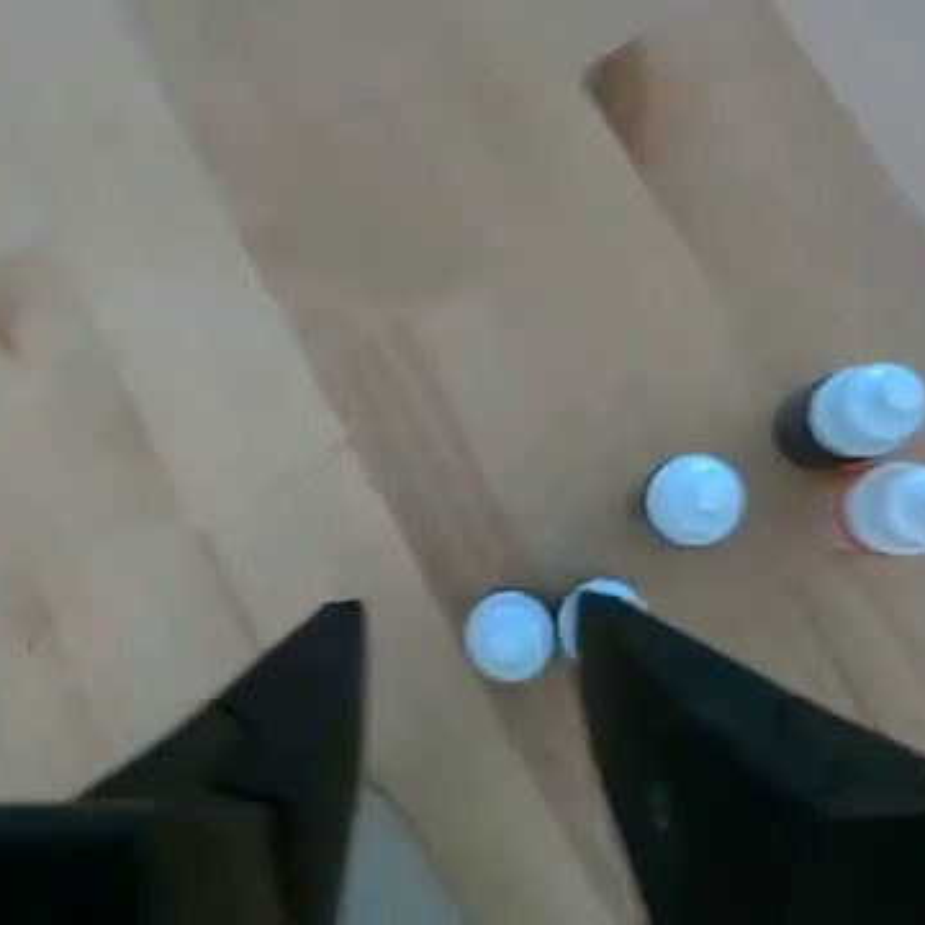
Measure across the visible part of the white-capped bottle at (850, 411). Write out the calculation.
True size ≈ 1.8 cm
Edges: (839, 370), (864, 461)
Apparent size = sqrt((864 - 839)^2 + (461 - 370)^2) = 94 px
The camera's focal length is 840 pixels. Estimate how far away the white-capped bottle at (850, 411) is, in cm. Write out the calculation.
Depth = focal length * true size / apparent size = 840 * 1.8 / 94 = 16.1 cm
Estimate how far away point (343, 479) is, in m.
0.21
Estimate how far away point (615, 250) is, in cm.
20.0
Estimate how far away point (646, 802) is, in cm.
8.3
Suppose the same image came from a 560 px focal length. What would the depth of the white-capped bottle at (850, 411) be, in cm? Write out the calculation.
Depth = focal length * true size / apparent size = 560 * 1.8 / 94 = 10.7 cm
